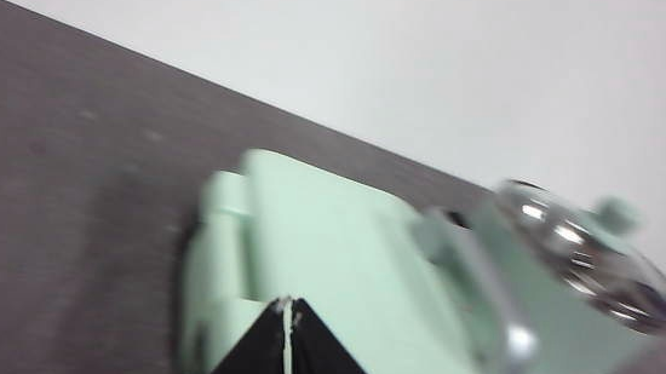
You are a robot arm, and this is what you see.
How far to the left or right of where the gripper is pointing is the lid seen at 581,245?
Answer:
Something like 0.218 m right.
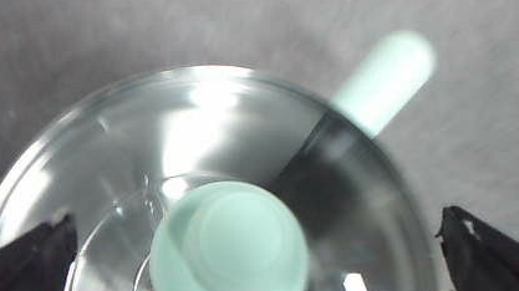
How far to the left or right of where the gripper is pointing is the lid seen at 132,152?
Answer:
Something like 0.052 m left.
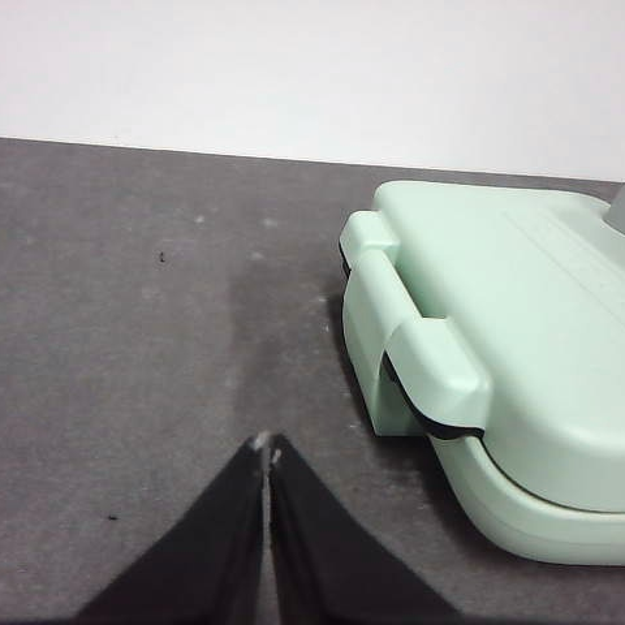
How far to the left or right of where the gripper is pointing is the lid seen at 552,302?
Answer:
Something like 0.127 m right.
